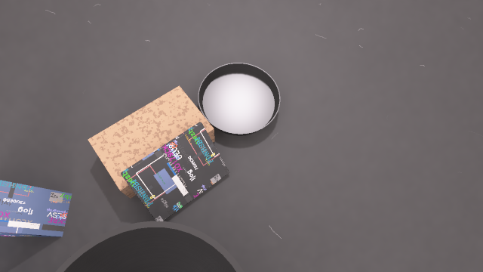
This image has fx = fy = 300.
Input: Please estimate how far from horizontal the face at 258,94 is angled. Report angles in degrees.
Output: 0°
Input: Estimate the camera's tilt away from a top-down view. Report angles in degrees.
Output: 24°
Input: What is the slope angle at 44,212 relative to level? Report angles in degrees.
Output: 53°
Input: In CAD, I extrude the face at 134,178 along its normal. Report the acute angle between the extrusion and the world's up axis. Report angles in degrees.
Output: 43°
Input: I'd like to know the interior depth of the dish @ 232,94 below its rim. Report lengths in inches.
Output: 0.5 inches
